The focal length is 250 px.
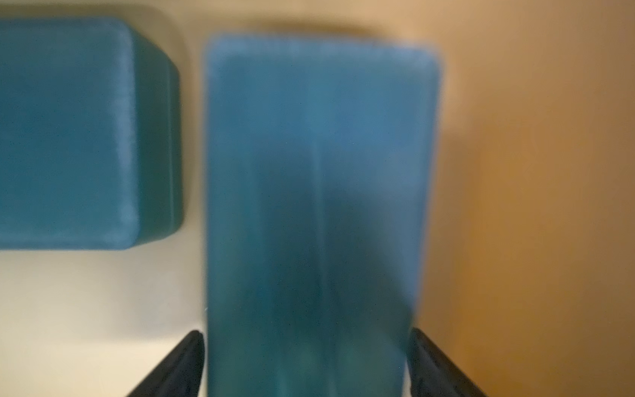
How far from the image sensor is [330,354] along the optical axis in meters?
0.099

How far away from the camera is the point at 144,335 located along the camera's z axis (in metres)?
0.109

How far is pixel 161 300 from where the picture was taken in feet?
0.358

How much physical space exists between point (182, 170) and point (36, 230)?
0.157 feet

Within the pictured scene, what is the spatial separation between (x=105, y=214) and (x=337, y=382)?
0.330 ft

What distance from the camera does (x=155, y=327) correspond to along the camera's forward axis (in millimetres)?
109

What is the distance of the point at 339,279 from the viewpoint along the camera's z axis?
9.6 centimetres

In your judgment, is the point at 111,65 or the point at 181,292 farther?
the point at 181,292

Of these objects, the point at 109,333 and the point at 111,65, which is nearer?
the point at 111,65

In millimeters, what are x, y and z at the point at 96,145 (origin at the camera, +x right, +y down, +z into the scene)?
(-67, -15, 73)

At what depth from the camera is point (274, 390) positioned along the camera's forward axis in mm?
99

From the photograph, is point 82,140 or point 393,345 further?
point 393,345

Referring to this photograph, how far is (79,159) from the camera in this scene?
73mm

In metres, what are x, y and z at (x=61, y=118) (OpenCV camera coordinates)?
(-0.078, -0.023, 0.072)

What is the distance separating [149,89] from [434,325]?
145mm

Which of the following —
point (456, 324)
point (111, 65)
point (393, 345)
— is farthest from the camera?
point (456, 324)

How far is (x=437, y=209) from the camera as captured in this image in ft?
0.376

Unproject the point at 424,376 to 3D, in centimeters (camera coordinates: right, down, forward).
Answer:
(3.3, 5.2, 8.3)

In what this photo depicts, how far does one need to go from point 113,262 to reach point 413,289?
124 mm

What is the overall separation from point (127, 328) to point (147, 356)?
1.5 cm

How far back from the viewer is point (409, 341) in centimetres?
9.4

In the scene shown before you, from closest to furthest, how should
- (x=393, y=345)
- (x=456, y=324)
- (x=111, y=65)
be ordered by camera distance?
(x=111, y=65) → (x=393, y=345) → (x=456, y=324)

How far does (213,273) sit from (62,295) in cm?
7.1
